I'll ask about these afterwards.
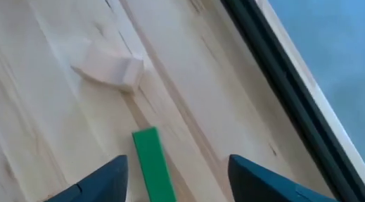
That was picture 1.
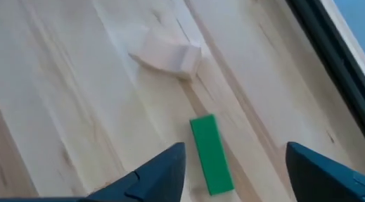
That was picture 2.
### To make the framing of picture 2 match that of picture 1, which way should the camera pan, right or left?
Right.

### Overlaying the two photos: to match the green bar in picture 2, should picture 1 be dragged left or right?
Right.

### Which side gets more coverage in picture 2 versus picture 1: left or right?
Left.

